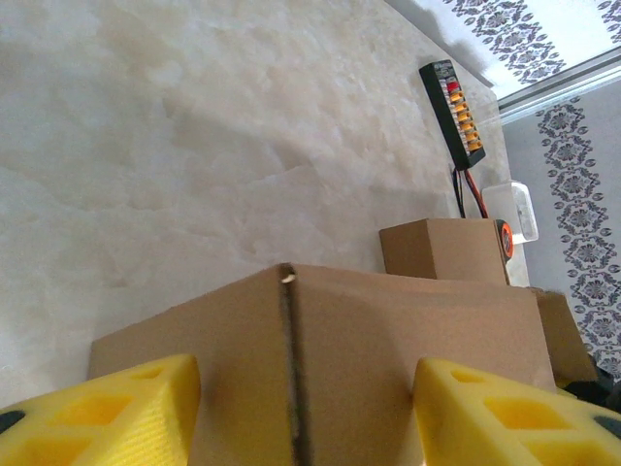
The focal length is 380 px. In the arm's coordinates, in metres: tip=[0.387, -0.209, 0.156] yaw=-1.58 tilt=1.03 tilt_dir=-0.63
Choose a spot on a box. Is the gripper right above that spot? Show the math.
Box: at (432, 248)
Spot straight below the gripper: (307, 375)
Offset right in the image ≈ 0.222 m
Offset up in the image ≈ 0.095 m
Image right, in the arm's axes = (cos(yaw), sin(yaw)) = (cos(-1.58), sin(-1.58)) = (-0.009, -1.000)
Image up, in the arm's axes = (-sin(yaw), cos(yaw)) = (1.000, -0.009)
Move = offset right × image right + offset up × image up = 0.222 × (-0.009, -1.000) + 0.095 × (1.000, -0.009) = (0.093, -0.223) m
Target = tip + move = (0.387, -0.209) + (0.093, -0.223) = (0.480, -0.432) m
Distance to move = √(0.093² + (-0.223)²) = 0.242 m
Lined up (within 0.02 m)? 0.242 ≥ 0.02, so no
